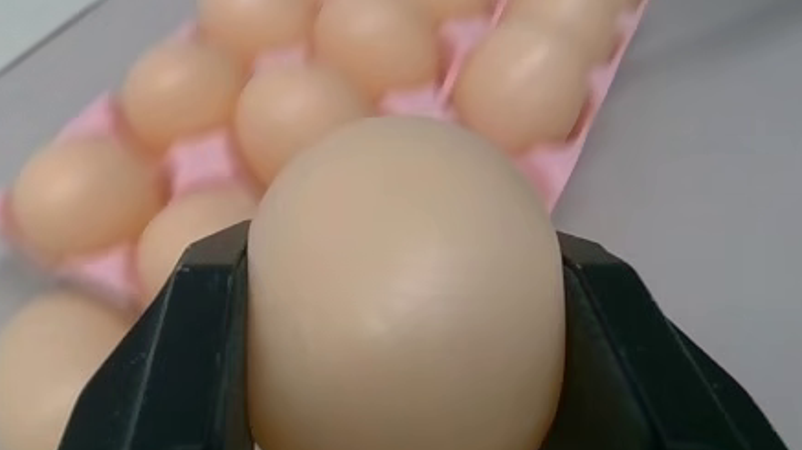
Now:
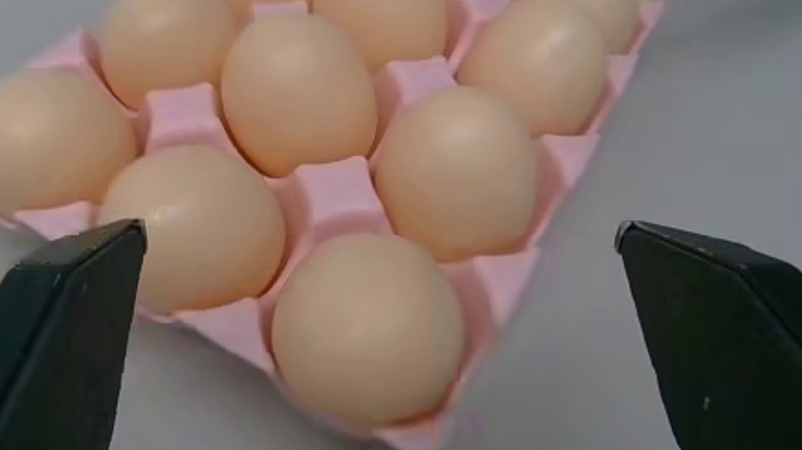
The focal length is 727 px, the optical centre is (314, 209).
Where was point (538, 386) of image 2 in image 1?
hidden
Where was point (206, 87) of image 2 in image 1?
[221, 135]
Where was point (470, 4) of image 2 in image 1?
[457, 34]
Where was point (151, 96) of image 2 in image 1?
[174, 147]
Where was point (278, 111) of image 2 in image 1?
[287, 150]
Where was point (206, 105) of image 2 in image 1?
[222, 151]
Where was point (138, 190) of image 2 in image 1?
[169, 229]
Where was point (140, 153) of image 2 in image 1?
[168, 199]
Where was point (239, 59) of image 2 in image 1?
[248, 108]
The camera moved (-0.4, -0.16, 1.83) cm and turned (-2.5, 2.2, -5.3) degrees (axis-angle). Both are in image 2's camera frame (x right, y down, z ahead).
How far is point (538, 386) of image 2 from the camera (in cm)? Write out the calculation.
In image 1: hidden, so can't triangulate
Estimated depth ≈ 17.2 cm
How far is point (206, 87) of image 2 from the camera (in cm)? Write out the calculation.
In image 1: (221, 135)
Lens distortion: small
Without the rotation = (221, 135) rotated by (2.5, -2.2, 5.3) degrees = (201, 93)
Shift in y = 93 - 87 = 6 px, too small to triangulate
Estimated depth ≈ 17.9 cm
